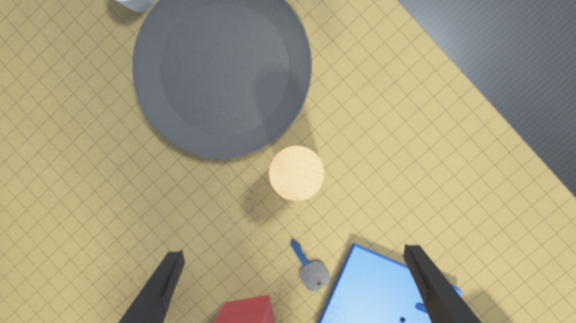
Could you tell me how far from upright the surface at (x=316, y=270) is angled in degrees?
90 degrees

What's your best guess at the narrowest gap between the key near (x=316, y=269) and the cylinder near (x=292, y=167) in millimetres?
45 mm

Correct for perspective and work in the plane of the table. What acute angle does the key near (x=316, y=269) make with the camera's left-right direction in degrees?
59 degrees

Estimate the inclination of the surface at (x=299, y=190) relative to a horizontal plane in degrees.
0 degrees

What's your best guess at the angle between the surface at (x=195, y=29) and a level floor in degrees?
0 degrees

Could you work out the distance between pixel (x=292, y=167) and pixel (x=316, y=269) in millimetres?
119 mm

